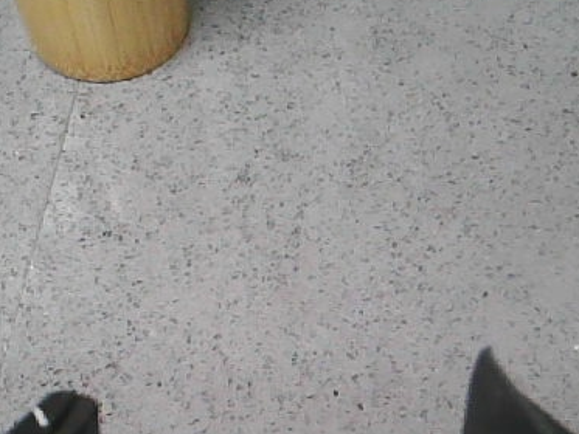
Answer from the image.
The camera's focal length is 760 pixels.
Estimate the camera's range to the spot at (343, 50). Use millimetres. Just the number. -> 382
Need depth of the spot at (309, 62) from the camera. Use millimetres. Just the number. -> 377
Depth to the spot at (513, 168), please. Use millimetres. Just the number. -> 346
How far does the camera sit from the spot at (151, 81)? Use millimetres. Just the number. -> 368
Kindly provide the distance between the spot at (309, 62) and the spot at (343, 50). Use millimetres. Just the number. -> 19
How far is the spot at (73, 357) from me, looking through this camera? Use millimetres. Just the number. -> 292
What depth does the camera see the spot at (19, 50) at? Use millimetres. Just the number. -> 376
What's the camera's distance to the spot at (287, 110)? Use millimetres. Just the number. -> 360
